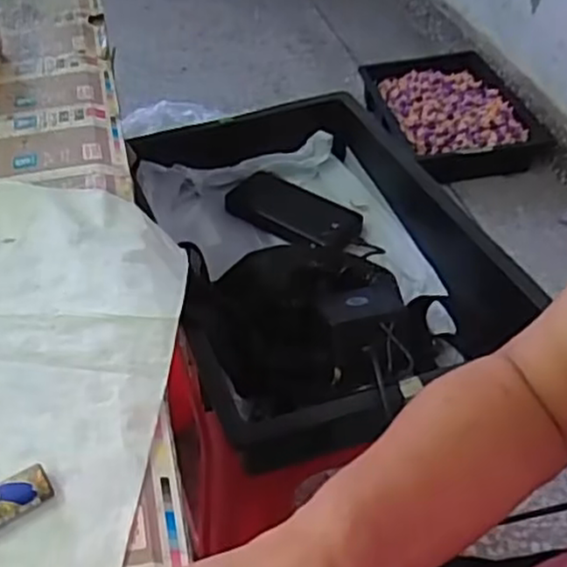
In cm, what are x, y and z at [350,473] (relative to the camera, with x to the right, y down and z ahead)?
(2.8, 8.3, 31.4)

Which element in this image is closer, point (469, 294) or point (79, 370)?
point (79, 370)

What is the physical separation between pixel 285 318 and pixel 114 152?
222mm

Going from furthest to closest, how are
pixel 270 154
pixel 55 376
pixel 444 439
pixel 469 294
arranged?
pixel 270 154 → pixel 469 294 → pixel 55 376 → pixel 444 439

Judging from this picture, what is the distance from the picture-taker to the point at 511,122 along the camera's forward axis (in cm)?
165.4

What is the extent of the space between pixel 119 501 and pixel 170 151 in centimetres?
55.3

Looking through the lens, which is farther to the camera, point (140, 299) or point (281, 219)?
point (281, 219)

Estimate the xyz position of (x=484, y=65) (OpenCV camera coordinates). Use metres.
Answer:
(0.471, -0.526, 1.812)

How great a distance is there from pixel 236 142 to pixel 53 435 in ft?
1.819

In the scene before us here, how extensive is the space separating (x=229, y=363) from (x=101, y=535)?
0.316 metres

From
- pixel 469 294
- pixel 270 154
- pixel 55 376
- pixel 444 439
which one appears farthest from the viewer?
pixel 270 154

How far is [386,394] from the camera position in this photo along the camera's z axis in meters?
0.571

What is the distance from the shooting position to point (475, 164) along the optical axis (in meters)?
1.620

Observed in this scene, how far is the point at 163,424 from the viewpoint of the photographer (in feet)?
1.264

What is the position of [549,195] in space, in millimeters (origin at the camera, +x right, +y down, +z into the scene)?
(541, -182, 1582)

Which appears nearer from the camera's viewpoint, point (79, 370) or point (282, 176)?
point (79, 370)

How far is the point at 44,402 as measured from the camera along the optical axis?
386 mm

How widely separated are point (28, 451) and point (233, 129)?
22.30 inches

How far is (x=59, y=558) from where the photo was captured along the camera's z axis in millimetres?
321

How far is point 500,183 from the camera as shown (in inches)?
63.89

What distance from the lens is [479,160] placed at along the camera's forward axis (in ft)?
5.287

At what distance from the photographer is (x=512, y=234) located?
1525 millimetres

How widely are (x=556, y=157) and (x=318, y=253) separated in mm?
1012
